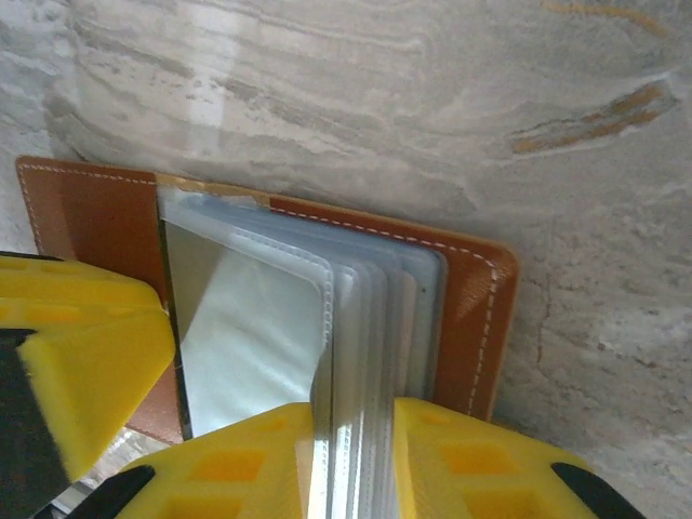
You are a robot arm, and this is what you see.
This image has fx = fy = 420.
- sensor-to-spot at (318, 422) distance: 9cm
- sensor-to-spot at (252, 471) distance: 7cm
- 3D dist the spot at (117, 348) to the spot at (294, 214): 5cm
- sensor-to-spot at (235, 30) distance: 9cm
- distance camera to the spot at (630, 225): 7cm
